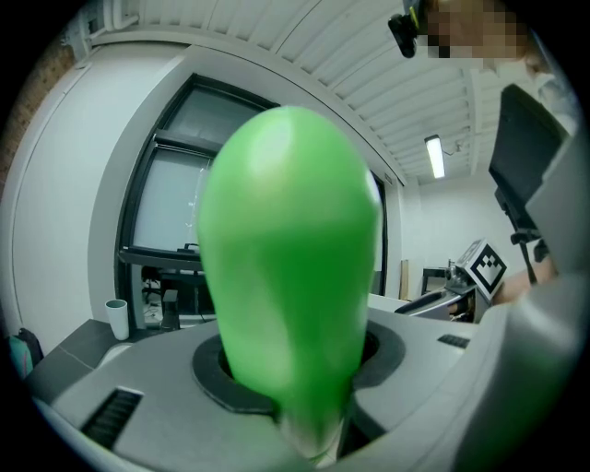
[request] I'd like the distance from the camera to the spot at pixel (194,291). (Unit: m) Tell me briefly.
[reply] 0.97 m or so.
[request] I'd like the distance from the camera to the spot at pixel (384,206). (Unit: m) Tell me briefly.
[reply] 2.55 m or so.
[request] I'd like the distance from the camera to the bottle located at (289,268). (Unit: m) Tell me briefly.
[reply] 0.04 m or so.
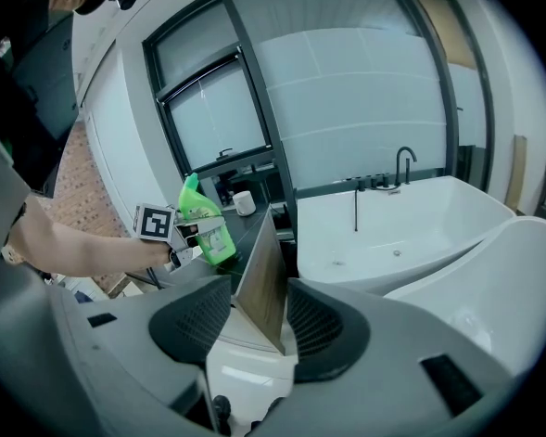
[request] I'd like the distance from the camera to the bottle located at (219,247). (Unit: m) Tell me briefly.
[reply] 0.34 m or so.
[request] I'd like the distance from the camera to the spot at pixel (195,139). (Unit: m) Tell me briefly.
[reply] 1.02 m or so.
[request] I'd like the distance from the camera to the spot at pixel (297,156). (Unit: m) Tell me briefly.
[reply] 1.02 m or so.
